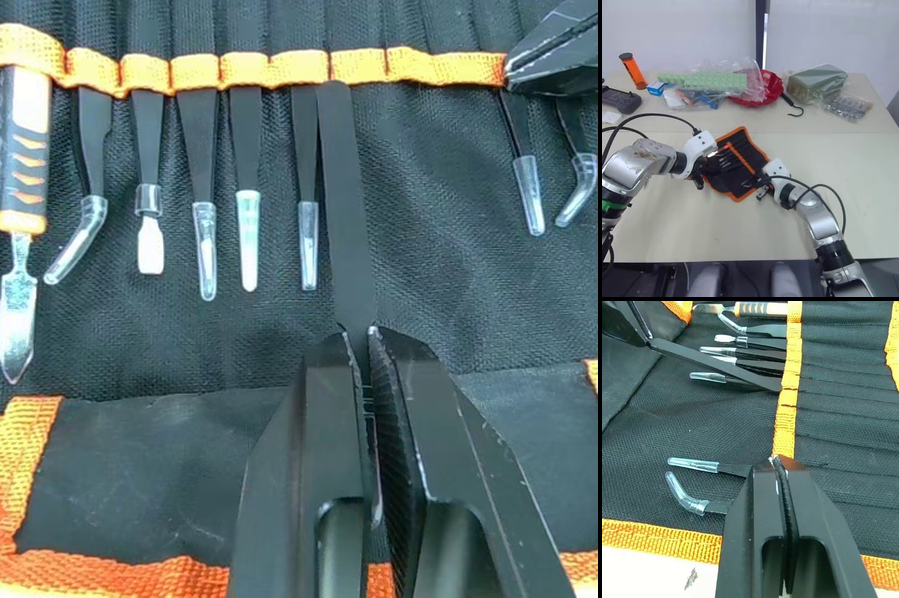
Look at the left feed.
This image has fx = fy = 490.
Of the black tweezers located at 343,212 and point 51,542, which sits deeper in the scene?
The black tweezers located at 343,212

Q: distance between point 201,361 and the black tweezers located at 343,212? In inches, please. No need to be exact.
2 inches

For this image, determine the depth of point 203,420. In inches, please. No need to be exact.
5 inches

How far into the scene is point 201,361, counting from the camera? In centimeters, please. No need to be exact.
13 centimeters

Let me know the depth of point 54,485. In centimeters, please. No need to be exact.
10 centimeters

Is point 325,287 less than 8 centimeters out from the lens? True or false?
False

